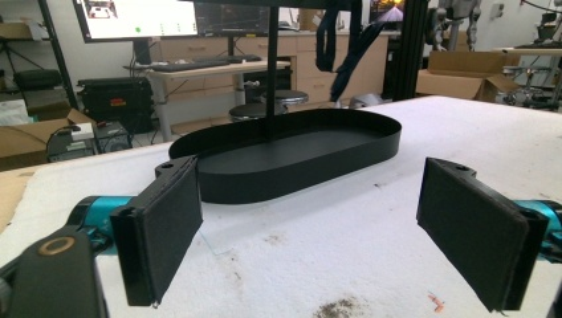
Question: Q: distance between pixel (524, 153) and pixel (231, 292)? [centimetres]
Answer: 39.5 centimetres.

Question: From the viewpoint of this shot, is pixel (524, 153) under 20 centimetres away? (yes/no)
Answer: No.

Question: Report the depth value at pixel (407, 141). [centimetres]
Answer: 40.6 centimetres.

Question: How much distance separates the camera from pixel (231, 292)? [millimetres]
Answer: 168 millimetres.

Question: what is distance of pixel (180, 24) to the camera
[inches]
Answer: 64.6 inches.

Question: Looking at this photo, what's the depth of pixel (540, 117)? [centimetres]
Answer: 51.0 centimetres.

